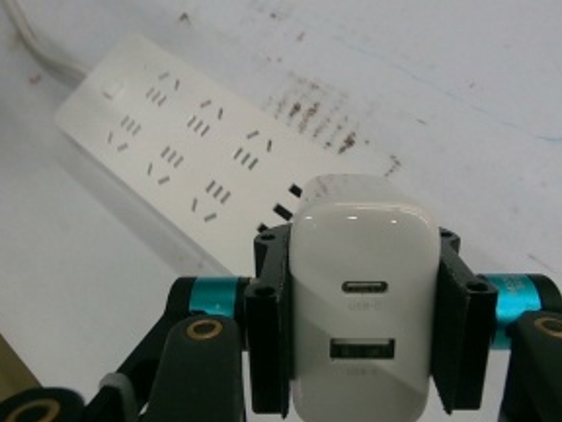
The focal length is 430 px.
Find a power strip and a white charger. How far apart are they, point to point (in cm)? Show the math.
Power strip: at (215, 163), depth ≈ 25.1 cm
White charger: at (363, 251), depth ≈ 8.6 cm
Difference in the image plane ≈ 8.0 cm
Depth difference = 25.1 - 8.6 = 16.5 cm
Distance = √(difference in the image plane² + depth difference²) = √(8.0² + 16.5²) = 18.3 cm
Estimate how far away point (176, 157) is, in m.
0.26
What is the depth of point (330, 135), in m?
0.27
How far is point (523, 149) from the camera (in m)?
0.24
